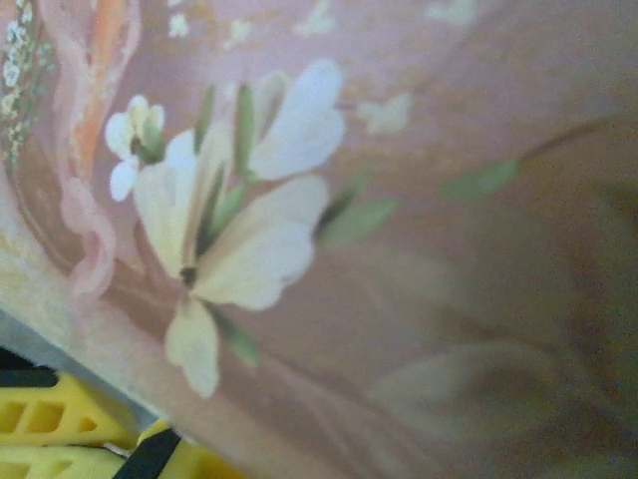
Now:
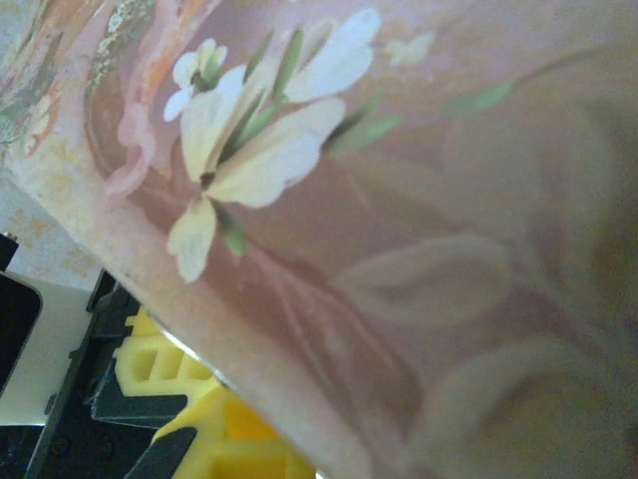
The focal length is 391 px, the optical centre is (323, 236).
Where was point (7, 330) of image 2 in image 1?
out of view
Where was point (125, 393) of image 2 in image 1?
out of view
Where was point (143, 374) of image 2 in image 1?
out of view
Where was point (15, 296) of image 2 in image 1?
moved
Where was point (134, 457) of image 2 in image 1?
out of view
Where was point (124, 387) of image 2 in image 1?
out of view
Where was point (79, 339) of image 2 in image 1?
out of view
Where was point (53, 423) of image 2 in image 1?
out of view
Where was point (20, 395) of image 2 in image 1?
out of view
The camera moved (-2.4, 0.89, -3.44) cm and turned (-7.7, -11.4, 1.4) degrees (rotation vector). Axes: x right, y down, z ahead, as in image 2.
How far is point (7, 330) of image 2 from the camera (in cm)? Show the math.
In image 1: out of view, so can't triangulate
Depth ≈ 11.9 cm
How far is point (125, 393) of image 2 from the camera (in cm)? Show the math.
In image 1: out of view, so can't triangulate
Depth ≈ 11.8 cm
